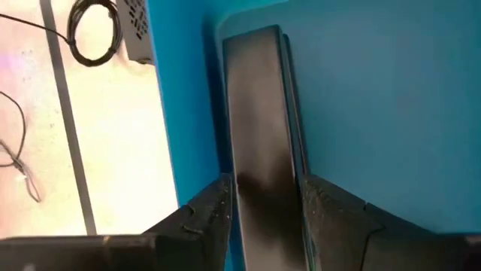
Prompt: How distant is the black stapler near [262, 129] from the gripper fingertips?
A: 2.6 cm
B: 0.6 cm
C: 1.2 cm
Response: A

